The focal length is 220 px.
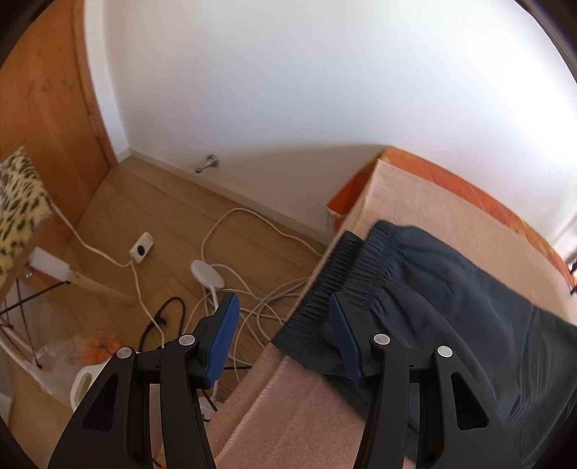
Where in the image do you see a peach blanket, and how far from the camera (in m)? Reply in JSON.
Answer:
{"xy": [415, 195], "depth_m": 0.243}

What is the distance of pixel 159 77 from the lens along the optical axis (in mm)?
483

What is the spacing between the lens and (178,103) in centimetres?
53.2

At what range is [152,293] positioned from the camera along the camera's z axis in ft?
1.636

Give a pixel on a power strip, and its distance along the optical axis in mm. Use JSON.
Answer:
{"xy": [141, 247], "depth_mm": 536}

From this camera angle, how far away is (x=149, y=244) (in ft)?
1.875

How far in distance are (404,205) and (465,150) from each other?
20.6 cm

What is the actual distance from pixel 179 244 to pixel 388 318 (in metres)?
0.603

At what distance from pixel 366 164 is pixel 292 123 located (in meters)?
0.177

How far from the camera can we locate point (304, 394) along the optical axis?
116mm

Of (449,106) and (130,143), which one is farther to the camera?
(130,143)

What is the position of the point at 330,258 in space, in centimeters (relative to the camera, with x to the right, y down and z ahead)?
(3.5, 1.4, 17.1)

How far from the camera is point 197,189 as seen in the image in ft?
2.454

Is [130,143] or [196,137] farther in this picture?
[130,143]

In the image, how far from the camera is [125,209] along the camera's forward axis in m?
0.686

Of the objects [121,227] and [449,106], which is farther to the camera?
[121,227]

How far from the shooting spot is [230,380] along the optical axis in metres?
0.395

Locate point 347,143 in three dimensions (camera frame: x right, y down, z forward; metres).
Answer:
(0.123, -0.190, 0.392)

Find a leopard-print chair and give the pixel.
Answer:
(18, 202)

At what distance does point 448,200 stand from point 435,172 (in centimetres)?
8.2
